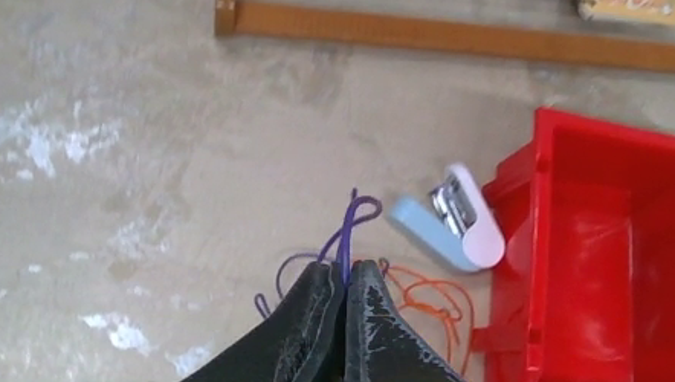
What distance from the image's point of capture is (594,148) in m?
0.37

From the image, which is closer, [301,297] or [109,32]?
[301,297]

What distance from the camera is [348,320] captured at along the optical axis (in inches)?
4.21

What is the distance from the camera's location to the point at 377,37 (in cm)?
40.6

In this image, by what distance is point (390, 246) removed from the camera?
1.310 ft

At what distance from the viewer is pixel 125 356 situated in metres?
0.36

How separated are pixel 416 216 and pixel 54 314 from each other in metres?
0.20

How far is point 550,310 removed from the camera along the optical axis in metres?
0.41

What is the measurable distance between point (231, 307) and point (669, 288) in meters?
0.26

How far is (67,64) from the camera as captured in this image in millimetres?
392

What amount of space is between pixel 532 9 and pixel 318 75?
0.17 metres

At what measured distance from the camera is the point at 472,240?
15.02 inches

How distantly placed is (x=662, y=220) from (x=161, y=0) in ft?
1.12

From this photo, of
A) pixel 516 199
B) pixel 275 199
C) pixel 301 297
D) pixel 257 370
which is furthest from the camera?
pixel 275 199

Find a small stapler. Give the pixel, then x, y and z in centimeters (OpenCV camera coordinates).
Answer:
(449, 220), at (6.8, 1.8, 39.2)

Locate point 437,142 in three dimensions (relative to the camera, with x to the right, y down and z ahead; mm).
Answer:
(65, -31, 422)

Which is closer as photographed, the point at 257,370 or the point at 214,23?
the point at 257,370

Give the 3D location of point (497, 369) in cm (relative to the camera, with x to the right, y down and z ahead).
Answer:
(8.9, 9.8, 36.1)
